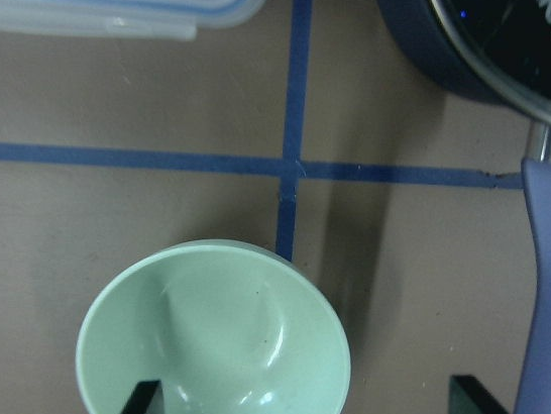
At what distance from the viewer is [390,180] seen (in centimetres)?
26.1

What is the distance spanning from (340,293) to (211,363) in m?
0.089

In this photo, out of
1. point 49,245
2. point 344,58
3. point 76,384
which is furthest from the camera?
point 76,384

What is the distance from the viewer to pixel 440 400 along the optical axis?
297 mm

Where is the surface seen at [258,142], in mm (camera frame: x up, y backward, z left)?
(35, -255, 9)

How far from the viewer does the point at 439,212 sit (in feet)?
0.872

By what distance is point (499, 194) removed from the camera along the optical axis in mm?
263

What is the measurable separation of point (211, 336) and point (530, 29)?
22.1 cm

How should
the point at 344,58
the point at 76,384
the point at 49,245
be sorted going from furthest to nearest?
the point at 76,384, the point at 49,245, the point at 344,58

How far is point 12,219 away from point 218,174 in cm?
12.1

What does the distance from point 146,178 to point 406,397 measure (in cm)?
20.9

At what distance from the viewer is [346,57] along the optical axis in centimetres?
24.4

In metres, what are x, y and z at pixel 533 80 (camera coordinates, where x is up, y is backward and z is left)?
(0.043, -0.163, -0.088)

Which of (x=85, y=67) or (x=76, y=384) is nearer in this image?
(x=85, y=67)

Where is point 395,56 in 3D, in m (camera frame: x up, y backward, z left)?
(0.078, -0.244, -0.061)

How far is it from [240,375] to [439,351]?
0.123 m

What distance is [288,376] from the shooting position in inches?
10.62

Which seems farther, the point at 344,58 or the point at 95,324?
the point at 344,58

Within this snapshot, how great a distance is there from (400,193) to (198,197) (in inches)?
4.43

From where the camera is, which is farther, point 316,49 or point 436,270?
point 436,270

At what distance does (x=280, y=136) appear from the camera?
0.834 ft

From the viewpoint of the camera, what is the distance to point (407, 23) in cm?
20.5

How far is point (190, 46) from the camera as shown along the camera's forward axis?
0.242m
